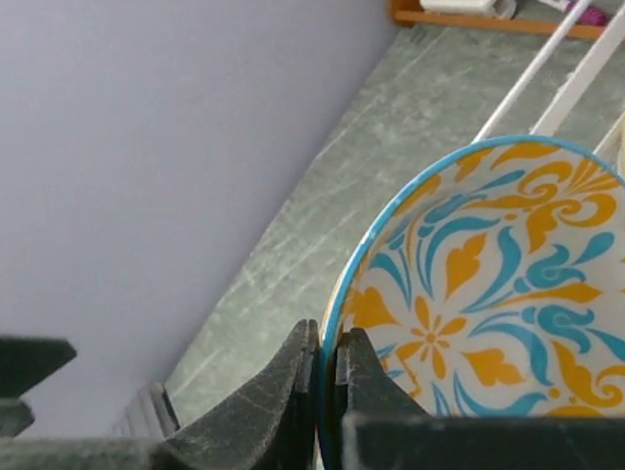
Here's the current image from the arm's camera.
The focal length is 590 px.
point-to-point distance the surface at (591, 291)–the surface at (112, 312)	24.8 inches
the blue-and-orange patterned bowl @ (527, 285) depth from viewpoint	7.2 inches
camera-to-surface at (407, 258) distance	6.8 inches
